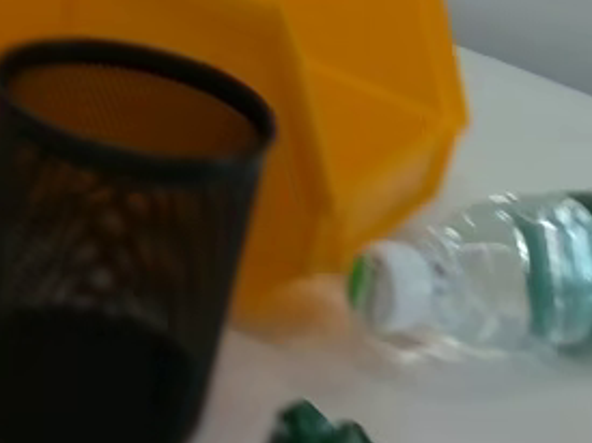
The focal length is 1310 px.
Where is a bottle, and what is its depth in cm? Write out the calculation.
Pixel: (560, 272)
Endpoints: (534, 196), (546, 348)
Span in the image = √((546 - 534)² + (348 - 196)²) = 152 px
Physical span ≈ 5.9 cm
Depth = focal length × physical span / span in the image = 1310 × 5.9 / 152 = 50.8 cm
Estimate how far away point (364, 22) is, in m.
0.560
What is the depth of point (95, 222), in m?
0.352
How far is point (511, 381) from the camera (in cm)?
49.7
